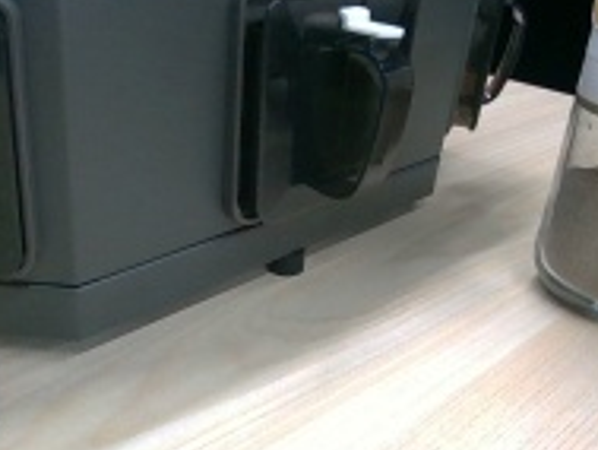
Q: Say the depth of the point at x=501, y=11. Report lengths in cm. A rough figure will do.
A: Depth: 34 cm.
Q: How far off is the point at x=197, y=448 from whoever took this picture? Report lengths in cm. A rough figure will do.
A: Estimated at 20 cm.
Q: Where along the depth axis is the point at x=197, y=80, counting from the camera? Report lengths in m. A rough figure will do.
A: Roughly 0.21 m.
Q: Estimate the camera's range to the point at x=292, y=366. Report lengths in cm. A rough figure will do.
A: The point at x=292, y=366 sits about 24 cm away.
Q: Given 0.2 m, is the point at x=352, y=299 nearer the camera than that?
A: no
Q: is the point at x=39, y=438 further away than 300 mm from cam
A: no
